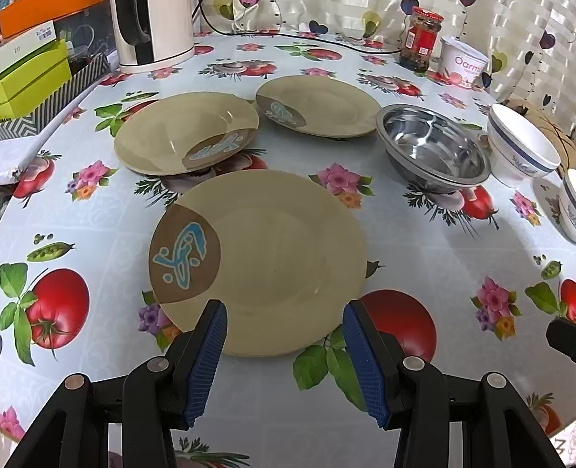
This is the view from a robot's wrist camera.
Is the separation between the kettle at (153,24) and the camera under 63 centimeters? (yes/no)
Yes.

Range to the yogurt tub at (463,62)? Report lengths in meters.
Roughly 0.434 meters.

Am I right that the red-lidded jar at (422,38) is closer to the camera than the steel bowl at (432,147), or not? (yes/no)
No.

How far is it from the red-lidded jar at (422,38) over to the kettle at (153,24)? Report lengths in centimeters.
Roughly 47.8 centimeters.

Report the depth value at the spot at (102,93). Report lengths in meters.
Roughly 0.350 meters.

